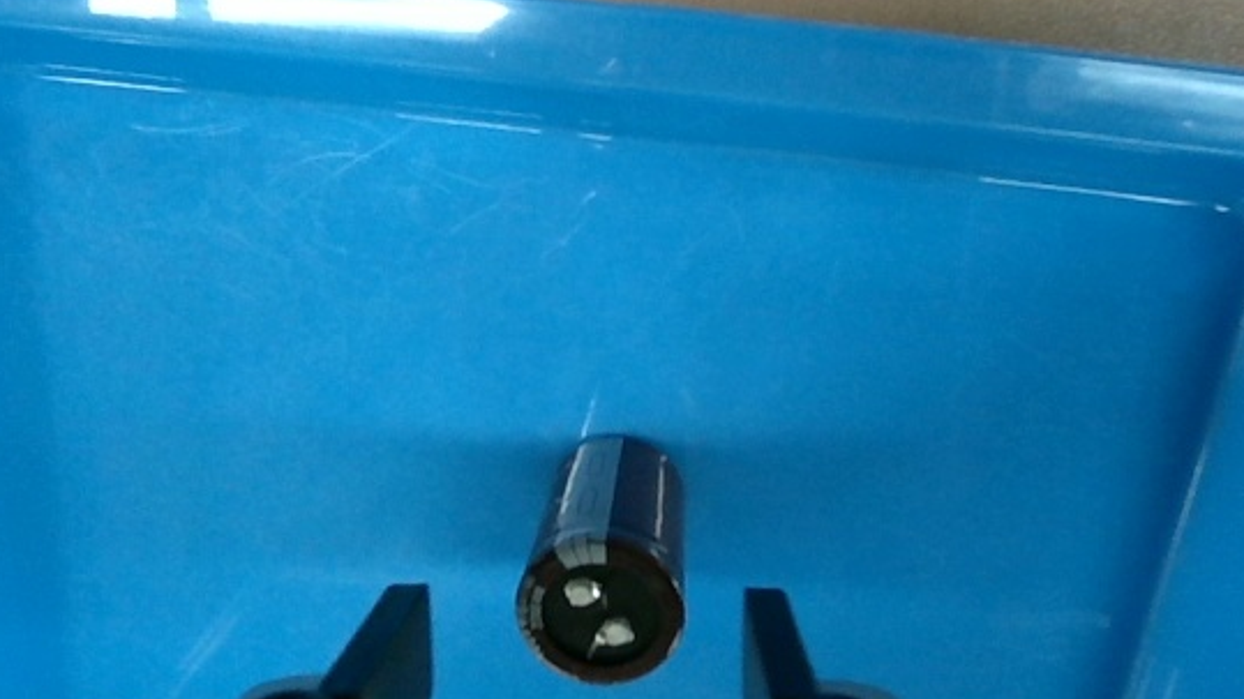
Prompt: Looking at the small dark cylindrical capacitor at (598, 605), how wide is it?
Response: ~2.6 centimeters.

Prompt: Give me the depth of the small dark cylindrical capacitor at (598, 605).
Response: ~15.4 centimeters.

